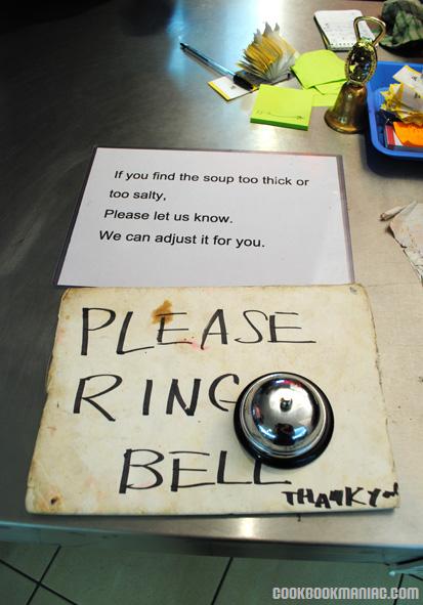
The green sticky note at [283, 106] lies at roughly 34.4 inches from the camera.
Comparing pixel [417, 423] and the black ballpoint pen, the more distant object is the black ballpoint pen.
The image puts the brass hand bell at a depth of 32.1 inches.
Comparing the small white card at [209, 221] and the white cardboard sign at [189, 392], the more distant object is the small white card.
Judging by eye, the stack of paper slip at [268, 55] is 35.3 inches from the camera.
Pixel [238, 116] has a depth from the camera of 34.6 inches.
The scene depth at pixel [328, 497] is 23.9 inches.
